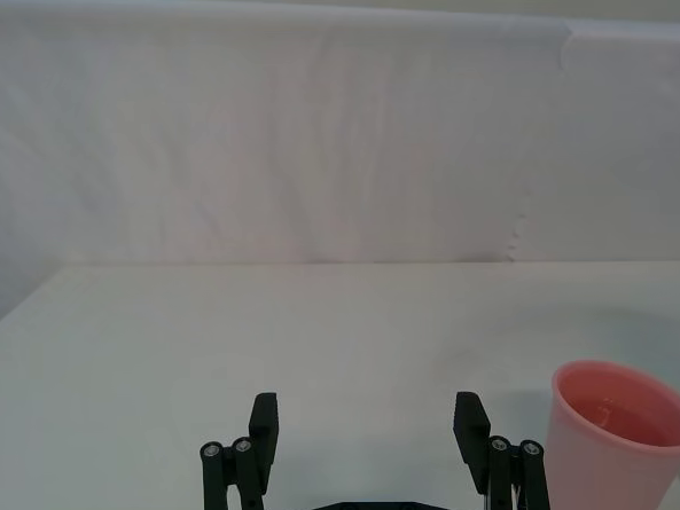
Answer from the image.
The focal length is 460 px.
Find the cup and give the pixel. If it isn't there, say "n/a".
<612, 469>
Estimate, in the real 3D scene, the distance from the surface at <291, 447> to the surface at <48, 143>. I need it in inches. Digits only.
17.4
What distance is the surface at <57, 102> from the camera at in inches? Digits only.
19.6
